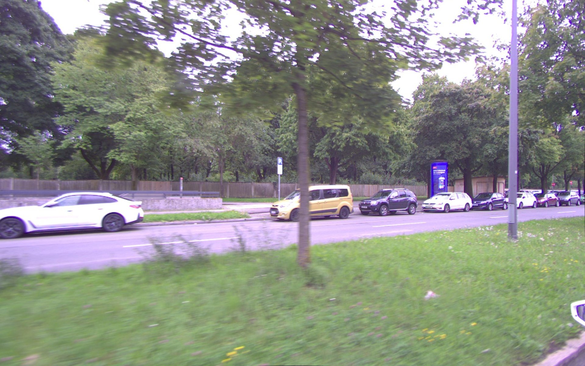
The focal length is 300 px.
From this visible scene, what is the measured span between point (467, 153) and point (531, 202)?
23.7 ft

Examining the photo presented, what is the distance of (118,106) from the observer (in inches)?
936

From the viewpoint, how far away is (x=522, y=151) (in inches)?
1061

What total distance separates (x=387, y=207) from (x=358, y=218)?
5.06 metres

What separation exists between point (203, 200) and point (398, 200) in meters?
12.3

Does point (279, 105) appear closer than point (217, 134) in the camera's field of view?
Yes

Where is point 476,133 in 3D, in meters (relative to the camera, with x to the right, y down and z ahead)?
(16.35, -4.51, 26.99)

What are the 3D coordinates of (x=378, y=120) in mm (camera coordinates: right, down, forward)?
(1323, -973, 4739)

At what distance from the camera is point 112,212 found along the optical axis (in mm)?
11204

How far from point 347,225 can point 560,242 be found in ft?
20.6

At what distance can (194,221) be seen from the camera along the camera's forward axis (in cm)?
1411

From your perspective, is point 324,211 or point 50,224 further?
point 324,211

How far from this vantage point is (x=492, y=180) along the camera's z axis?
152ft

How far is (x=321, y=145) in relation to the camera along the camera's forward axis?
24.6m

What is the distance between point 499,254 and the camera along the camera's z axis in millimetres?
5423

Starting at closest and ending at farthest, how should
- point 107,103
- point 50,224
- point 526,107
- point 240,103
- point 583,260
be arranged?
1. point 240,103
2. point 583,260
3. point 526,107
4. point 50,224
5. point 107,103

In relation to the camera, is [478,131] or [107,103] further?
[478,131]

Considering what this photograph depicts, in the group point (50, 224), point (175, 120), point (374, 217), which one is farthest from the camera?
point (175, 120)

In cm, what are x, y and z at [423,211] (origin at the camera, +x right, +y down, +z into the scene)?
(871, 169, 2026)

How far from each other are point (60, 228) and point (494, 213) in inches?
881

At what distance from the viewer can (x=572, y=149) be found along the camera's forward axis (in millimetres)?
34474

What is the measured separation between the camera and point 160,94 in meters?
3.96

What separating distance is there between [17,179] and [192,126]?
14.9 meters
